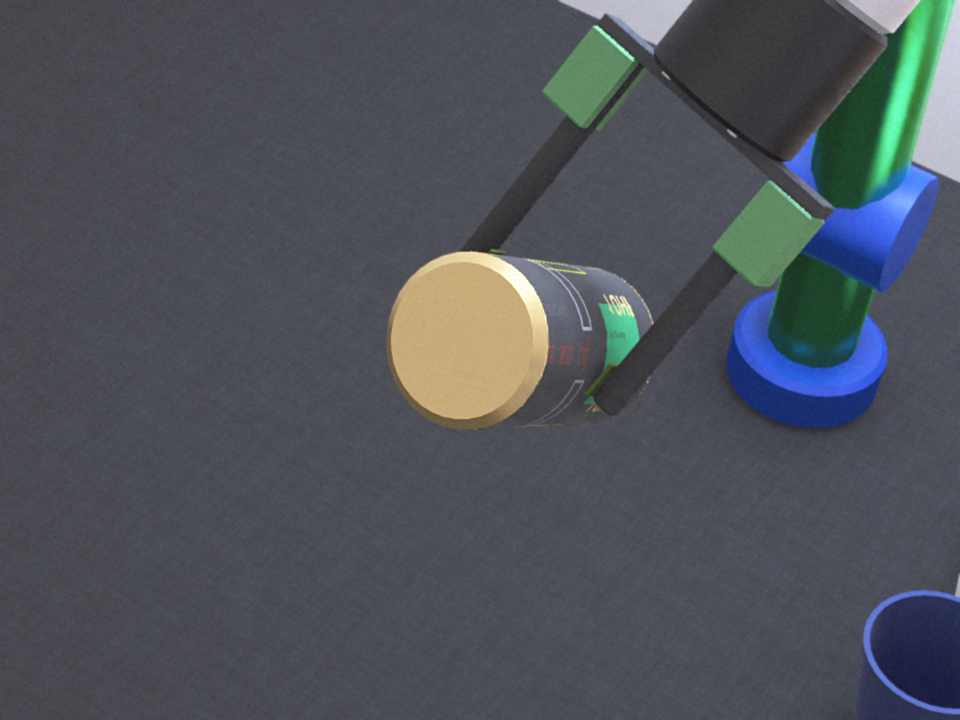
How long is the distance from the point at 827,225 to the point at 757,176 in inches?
10.40

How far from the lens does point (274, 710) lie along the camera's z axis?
3.626 feet

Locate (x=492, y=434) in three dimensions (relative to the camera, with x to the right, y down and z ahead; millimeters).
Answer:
(7, 43, 1260)

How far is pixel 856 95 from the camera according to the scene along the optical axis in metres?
1.13

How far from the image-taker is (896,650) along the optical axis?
3.672 ft

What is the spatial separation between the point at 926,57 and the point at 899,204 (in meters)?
0.10

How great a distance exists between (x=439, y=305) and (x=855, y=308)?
505 mm

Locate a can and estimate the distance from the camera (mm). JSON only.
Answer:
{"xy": [510, 340], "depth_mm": 787}

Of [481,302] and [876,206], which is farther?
[876,206]

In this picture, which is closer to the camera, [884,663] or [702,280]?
[702,280]

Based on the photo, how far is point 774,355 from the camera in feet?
4.20

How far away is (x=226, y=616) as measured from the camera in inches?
45.09

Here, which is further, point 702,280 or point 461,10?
point 461,10

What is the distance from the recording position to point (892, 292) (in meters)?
1.38

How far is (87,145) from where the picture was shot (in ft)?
4.63

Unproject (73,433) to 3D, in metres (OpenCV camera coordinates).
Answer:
(-0.231, 0.042, 1.228)

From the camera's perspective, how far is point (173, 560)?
1.17 m

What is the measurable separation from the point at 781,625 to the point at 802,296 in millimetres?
195
